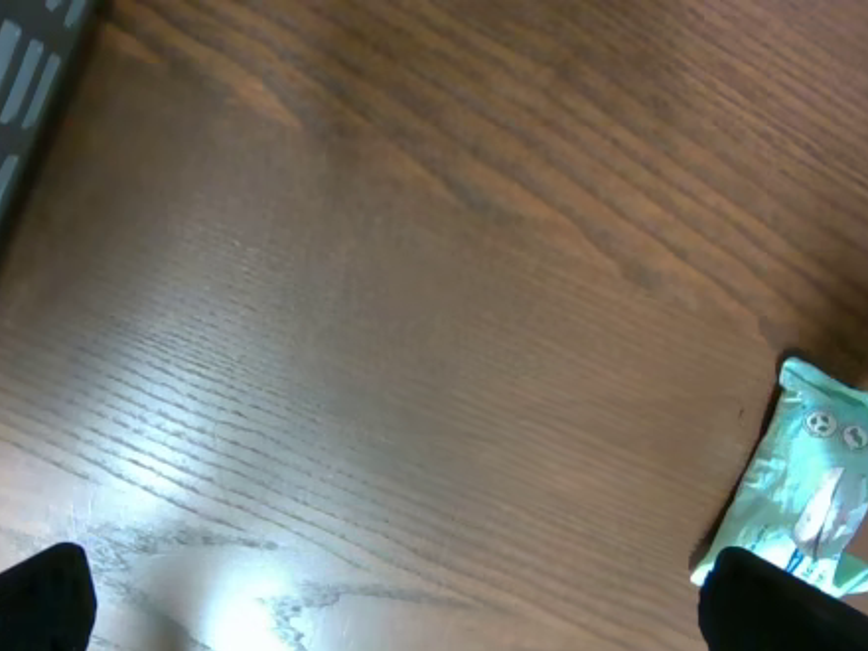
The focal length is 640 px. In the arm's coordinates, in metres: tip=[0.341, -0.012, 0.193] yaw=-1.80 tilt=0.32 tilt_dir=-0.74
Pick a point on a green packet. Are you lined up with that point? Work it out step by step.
Green packet: at (843, 442)
Spot straight below the gripper: (320, 351)
Offset right in the picture ≈ 0.253 m
Offset up in the picture ≈ -0.046 m
Picture right, in the arm's axes = (cos(yaw), sin(yaw)) = (cos(-1.80), sin(-1.80)) = (-0.227, -0.974)
Picture up, in the arm's axes = (-sin(yaw), cos(yaw)) = (0.974, -0.227)
Move = offset right · picture right + offset up · picture up = 0.253 · (-0.227, -0.974) + (-0.046) · (0.974, -0.227) = (-0.102, -0.236) m
Target = tip + move = (0.341, -0.012) + (-0.102, -0.236) = (0.239, -0.248) m
Distance to move = √((-0.102)² + (-0.236)²) = 0.257 m
Lined up (within 0.02 m)? 0.257 ≥ 0.02, so no
